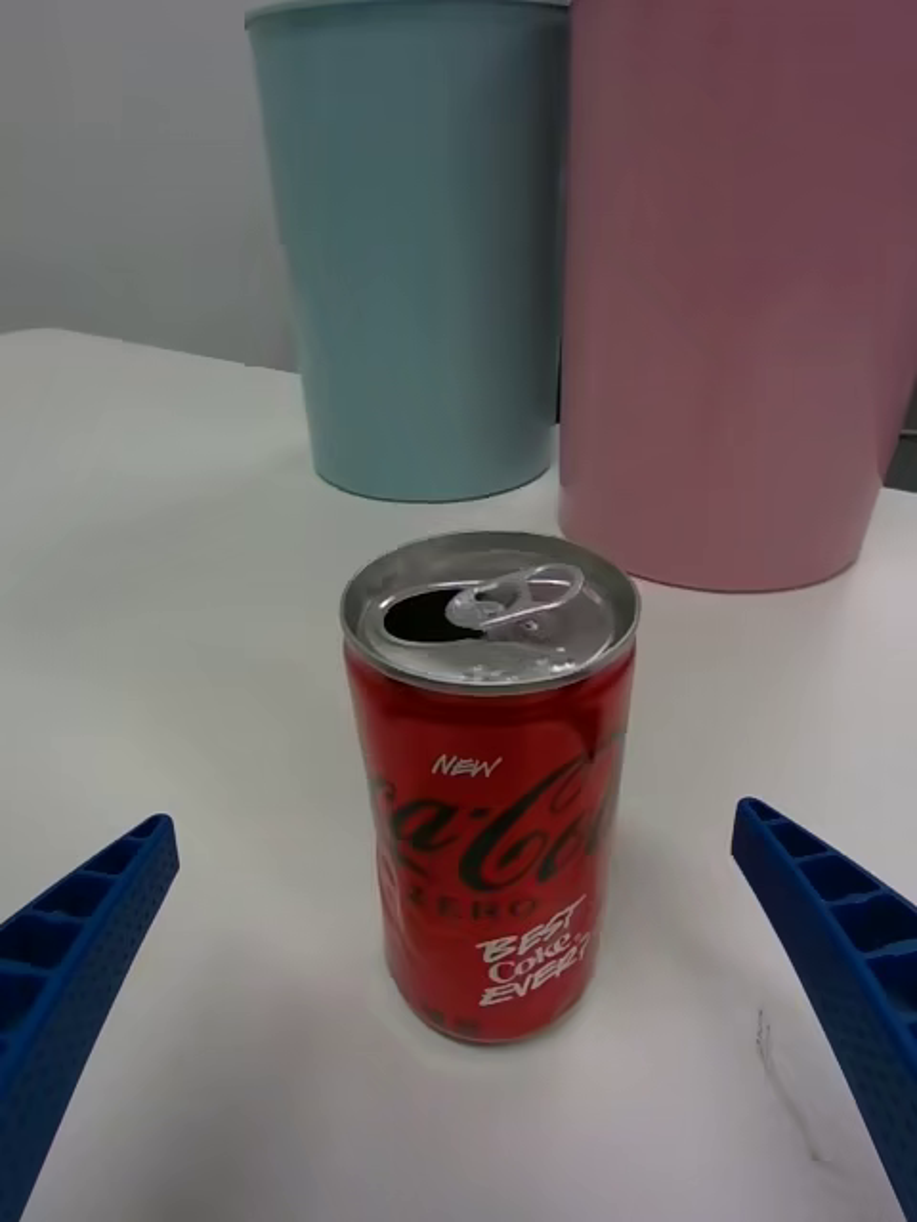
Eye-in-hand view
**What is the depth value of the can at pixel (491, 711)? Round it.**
11 cm or so.

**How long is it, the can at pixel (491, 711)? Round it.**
About 11 cm, I think.

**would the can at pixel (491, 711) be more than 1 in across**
yes

